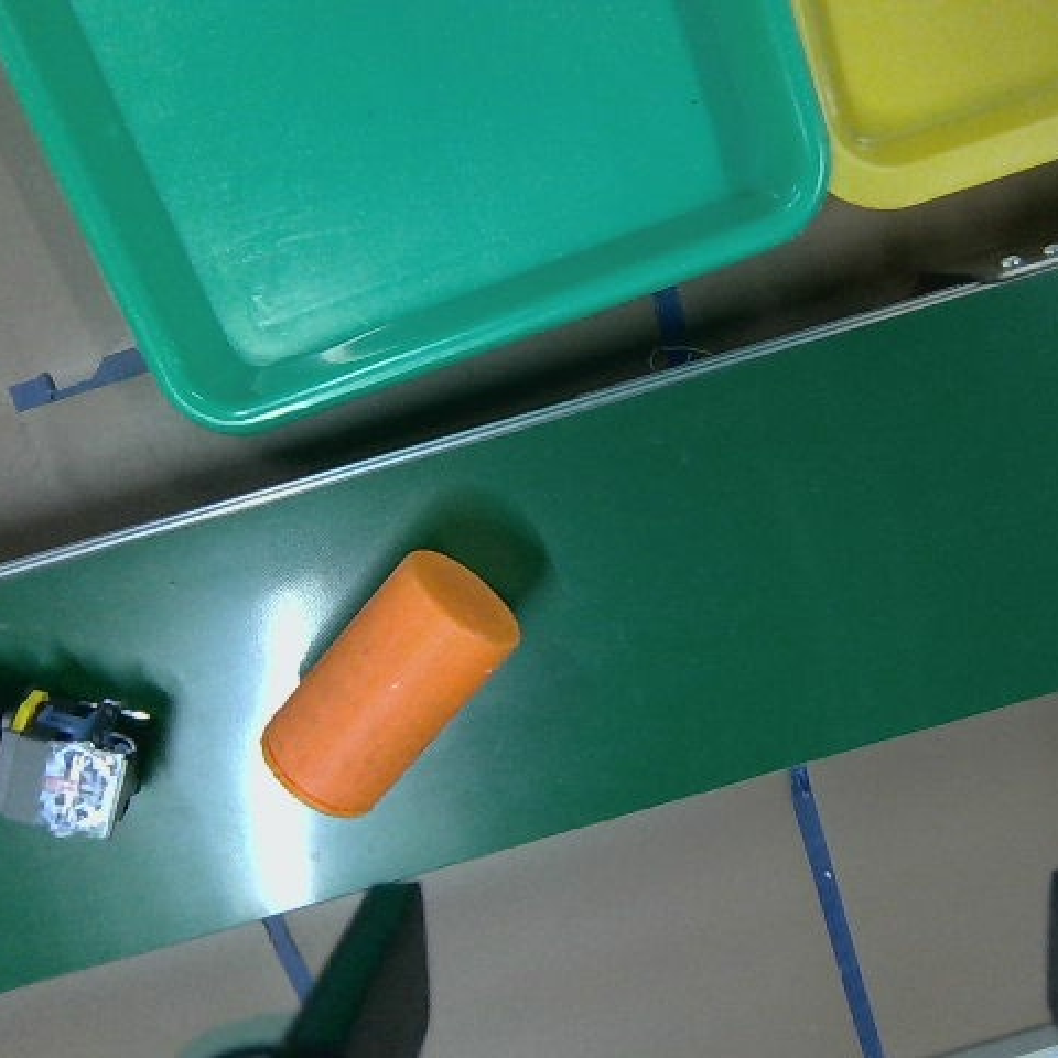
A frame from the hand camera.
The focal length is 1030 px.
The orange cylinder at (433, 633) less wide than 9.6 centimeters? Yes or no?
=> Yes.
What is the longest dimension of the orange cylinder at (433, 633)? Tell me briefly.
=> Maybe 8.9 centimeters.
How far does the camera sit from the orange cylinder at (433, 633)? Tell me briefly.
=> Approximately 32.0 centimeters.
